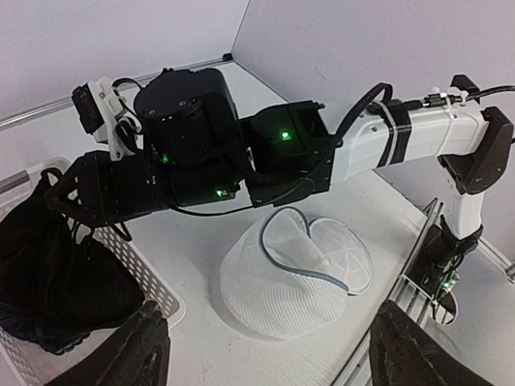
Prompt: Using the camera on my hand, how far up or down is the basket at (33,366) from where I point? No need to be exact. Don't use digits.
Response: ten inches down

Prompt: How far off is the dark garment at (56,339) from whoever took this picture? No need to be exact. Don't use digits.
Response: eleven inches

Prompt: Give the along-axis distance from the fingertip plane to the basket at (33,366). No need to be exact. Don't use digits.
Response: three inches

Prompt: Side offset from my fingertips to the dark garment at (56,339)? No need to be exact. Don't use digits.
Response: nine inches left

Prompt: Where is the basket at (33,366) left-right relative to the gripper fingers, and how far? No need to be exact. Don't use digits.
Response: eleven inches left

